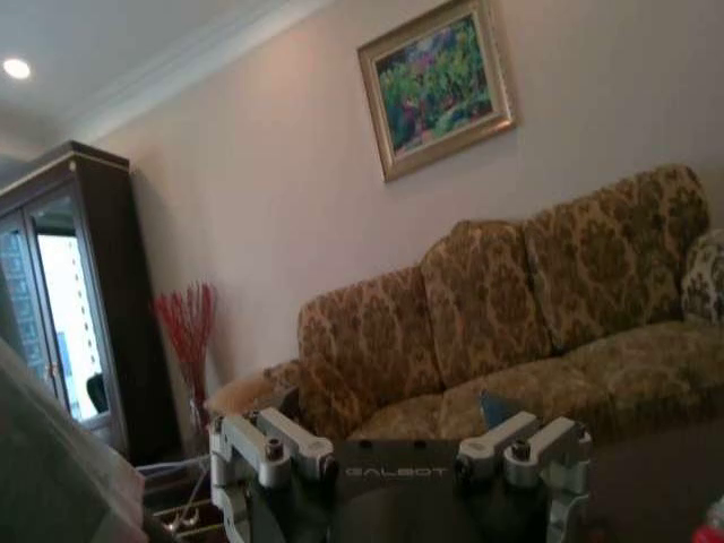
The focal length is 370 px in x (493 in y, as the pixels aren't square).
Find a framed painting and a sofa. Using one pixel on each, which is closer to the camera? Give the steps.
Framed painting: at (436, 85), depth ≈ 215.2 cm
Sofa: at (510, 318), depth ≈ 174.0 cm
Comparison: 174.0 < 215.2
Closer: sofa
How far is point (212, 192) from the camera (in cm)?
251.2
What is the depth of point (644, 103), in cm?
191.5
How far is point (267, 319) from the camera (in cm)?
241.9
